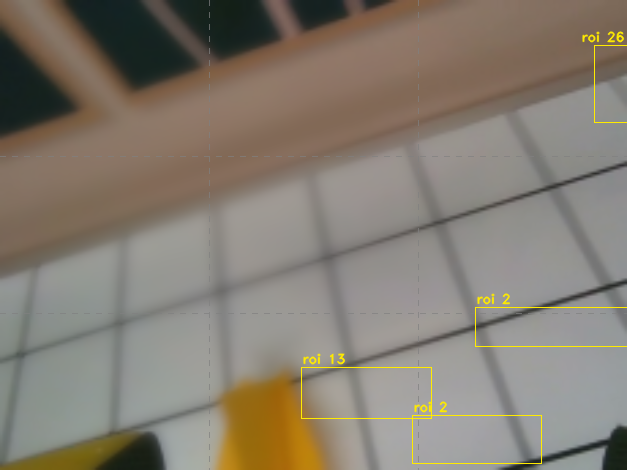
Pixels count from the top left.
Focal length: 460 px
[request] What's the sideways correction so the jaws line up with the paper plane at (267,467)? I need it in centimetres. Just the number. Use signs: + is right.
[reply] -7.5
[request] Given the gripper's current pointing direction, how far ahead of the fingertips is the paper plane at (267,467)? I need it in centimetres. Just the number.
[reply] 15.7
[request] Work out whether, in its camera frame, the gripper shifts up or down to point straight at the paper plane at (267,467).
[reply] down
